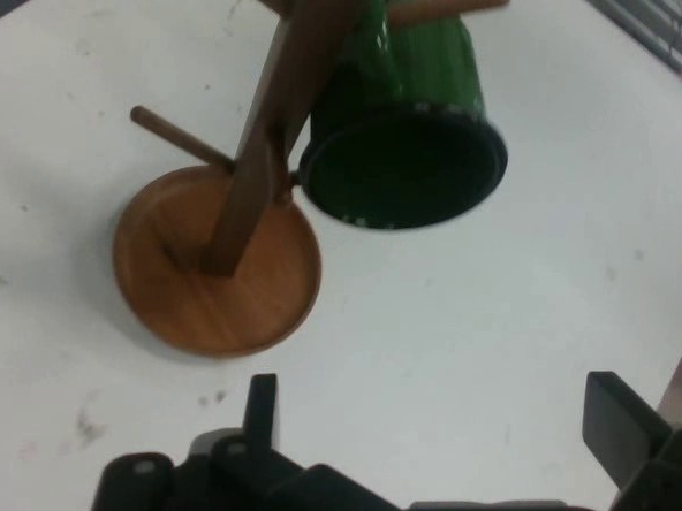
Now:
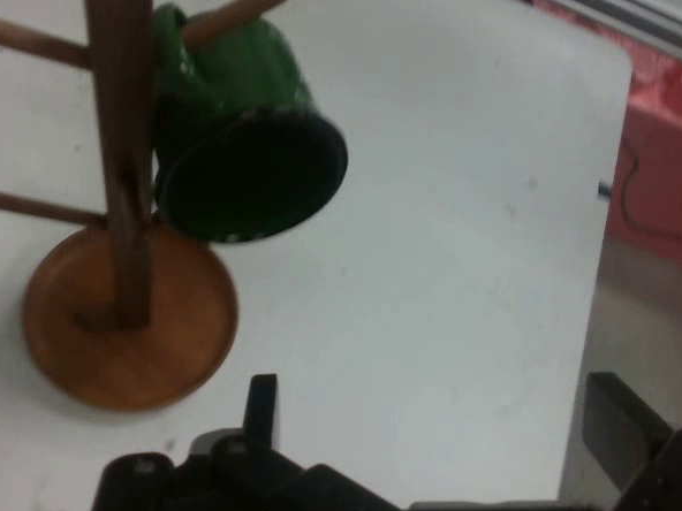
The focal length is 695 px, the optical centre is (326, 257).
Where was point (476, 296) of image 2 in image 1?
[554, 345]
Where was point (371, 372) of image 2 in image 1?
[430, 388]
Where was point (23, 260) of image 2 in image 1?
[131, 179]
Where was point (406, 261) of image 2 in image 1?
[493, 289]
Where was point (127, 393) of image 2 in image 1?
[193, 335]
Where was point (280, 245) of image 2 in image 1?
[375, 236]
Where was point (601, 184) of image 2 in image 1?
out of view
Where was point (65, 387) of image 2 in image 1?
[138, 312]
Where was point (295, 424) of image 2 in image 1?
[343, 415]
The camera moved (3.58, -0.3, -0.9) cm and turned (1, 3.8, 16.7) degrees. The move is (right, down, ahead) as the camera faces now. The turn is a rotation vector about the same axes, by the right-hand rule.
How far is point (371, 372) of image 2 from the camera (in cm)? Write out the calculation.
Same point in image 1: (430, 388)
Lens distortion: small
Corrected for the turn = (430, 388) rotated by (-1, -3.8, -16.7) degrees = (419, 371)
Parallax in x = 419 - 371 = 48 px
Pixels from centre = 419 - 326 = 93 px
Depth = (focal length * move right - pixels from centre * move ahead) / parallax = (695 * 3.58 - 93 * (-0.9)) / 48 = (2488.1 - (-83.7)) / 48 = 2571.8 / 48 = 53.6 cm
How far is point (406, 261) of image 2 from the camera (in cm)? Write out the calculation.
Same point in image 1: (493, 289)
Lens distortion: small
Corrected for the turn = (493, 289) rotated by (-1, -3.8, -16.7) degrees = (449, 258)
Parallax in x = 449 - 406 = 43 px
Pixels from centre = 449 - 326 = 123 px
Depth = (focal length * move right - pixels from centre * move ahead) / parallax = (695 * 3.58 - 123 * (-0.9)) / 43 = (2488.1 - (-110.7)) / 43 = 2598.8 / 43 = 60.4 cm
